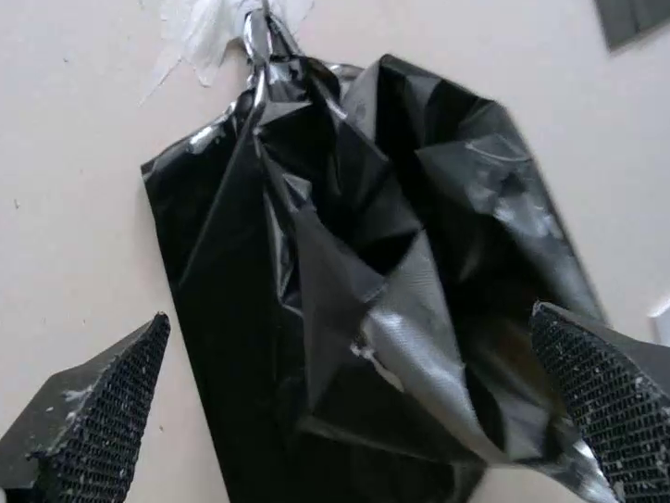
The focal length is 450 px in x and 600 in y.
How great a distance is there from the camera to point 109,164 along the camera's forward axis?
0.39 m

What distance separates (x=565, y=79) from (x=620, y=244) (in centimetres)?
16.4

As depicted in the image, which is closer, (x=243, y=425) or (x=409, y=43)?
(x=243, y=425)

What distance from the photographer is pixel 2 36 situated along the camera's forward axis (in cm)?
36.4

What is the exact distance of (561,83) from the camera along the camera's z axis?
54.3 cm

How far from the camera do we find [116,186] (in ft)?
1.28

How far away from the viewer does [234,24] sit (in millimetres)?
435

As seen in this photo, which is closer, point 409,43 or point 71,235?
point 71,235

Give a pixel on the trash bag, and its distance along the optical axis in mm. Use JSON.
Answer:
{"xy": [352, 318], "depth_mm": 228}

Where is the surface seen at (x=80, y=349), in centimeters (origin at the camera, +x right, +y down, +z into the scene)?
(-21.6, 6.2, 36.9)

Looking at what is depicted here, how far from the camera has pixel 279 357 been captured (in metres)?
0.40

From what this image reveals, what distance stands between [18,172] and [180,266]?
0.464 ft

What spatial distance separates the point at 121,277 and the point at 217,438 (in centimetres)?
13.8

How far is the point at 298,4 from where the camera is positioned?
454 mm

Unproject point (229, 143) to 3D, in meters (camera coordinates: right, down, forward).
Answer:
(-0.096, -0.073, 0.411)

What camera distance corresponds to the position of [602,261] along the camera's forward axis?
1.839 ft

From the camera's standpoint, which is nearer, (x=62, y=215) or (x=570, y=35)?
(x=62, y=215)

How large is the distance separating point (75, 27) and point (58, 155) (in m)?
0.09
